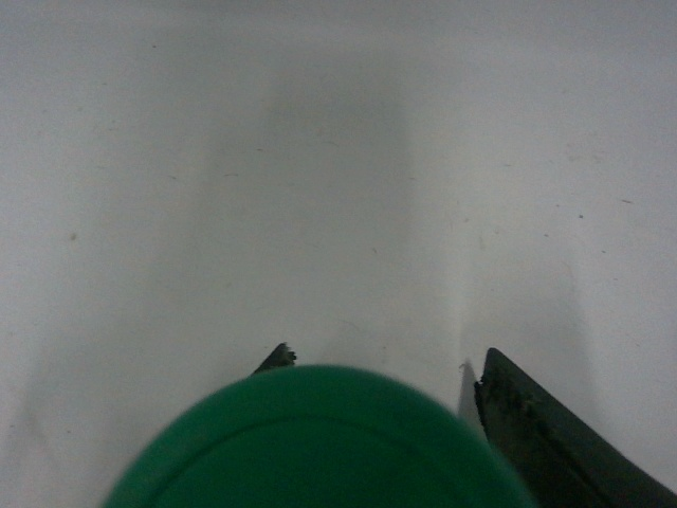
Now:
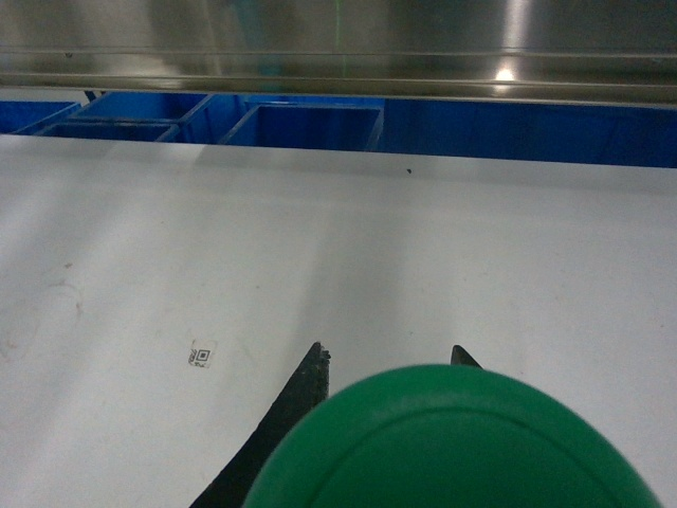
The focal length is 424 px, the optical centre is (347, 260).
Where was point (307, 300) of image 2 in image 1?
[195, 263]
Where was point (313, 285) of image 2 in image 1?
[211, 223]
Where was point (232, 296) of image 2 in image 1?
[3, 256]
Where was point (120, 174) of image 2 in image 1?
out of view
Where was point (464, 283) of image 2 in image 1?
[572, 216]
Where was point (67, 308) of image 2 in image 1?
out of view
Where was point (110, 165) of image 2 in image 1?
out of view
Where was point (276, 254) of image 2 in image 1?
[123, 142]
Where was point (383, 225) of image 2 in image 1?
[375, 74]
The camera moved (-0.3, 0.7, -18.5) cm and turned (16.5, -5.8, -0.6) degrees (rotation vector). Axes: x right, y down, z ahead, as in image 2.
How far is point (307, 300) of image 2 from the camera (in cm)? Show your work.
In image 1: (195, 263)
Lens distortion: small
Without the rotation = (195, 263) rotated by (-16.5, 5.8, 0.6) degrees = (236, 385)
Shift in y = 385 - 300 = 85 px
Pixels from centre = 385 - 260 = 125 px
Depth = (focal length × move down - pixels from centre × move ahead) / shift = (424 × 0.7 - 125 × (-18.5)) / 85 = (296.8 - (-2312.5)) / 85 = 2609.3 / 85 = 30.7 cm
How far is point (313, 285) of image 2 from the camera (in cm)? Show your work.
In image 1: (211, 223)
Lens distortion: small
Without the rotation = (211, 223) rotated by (-16.5, 5.8, 0.6) degrees = (255, 345)
Shift in y = 345 - 285 = 60 px
Pixels from centre = 345 - 260 = 85 px
Depth = (focal length × move down - pixels from centre × move ahead) / shift = (424 × 0.7 - 85 × (-18.5)) / 60 = (296.8 - (-1572.5)) / 60 = 1869.3 / 60 = 31.2 cm
